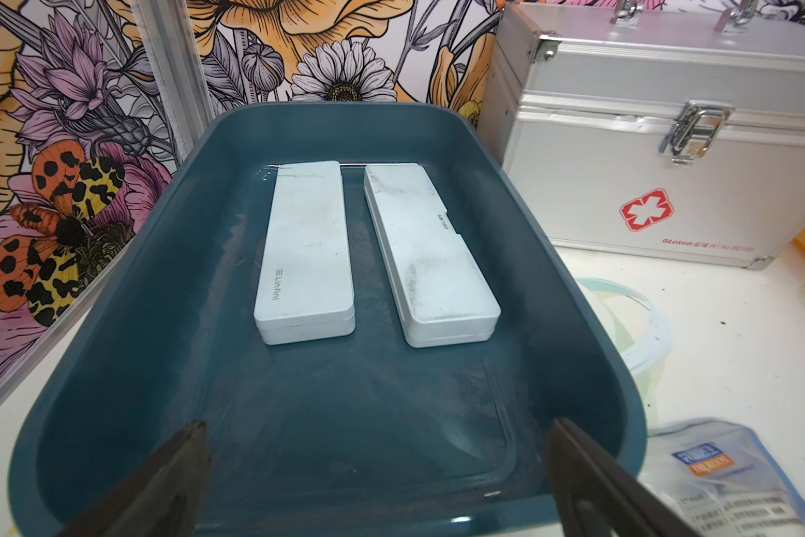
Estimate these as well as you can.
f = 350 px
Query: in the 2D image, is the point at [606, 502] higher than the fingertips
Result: no
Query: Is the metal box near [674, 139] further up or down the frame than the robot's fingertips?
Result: up
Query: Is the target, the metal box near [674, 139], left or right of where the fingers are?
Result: right
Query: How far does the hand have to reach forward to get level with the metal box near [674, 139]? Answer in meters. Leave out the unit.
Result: 0.19
